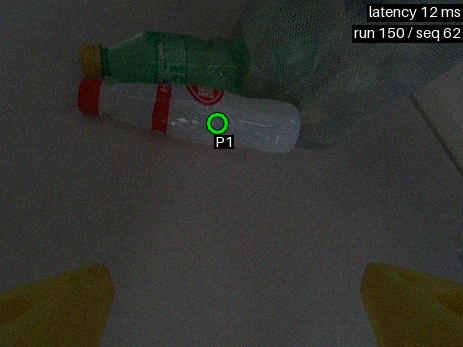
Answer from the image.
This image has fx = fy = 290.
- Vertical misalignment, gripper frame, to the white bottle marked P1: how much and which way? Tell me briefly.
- 1 millimetre up in the tool frame.
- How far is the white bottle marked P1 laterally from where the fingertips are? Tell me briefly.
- For the white bottle marked P1: 16 millimetres left.
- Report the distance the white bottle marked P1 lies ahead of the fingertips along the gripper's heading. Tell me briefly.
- About 183 millimetres, forward only.
